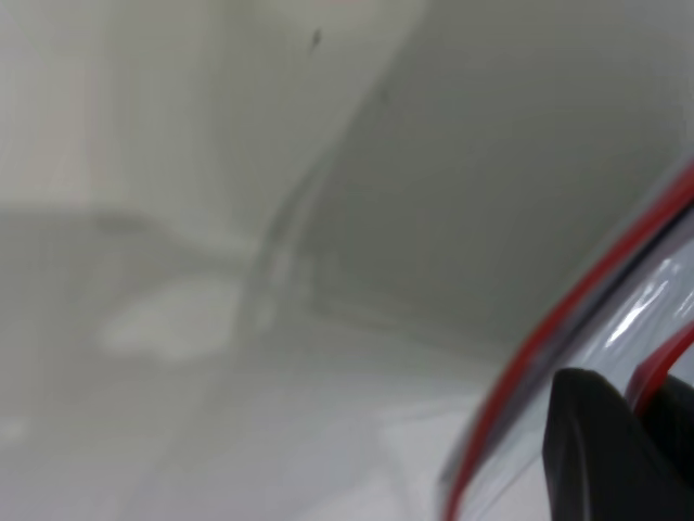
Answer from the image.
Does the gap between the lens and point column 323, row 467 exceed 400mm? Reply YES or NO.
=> NO
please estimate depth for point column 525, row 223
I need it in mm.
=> 261mm
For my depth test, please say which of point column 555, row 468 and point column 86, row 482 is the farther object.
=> Point column 86, row 482
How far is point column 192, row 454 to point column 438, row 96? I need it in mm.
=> 149mm
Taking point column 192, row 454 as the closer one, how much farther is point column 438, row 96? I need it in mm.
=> 39mm
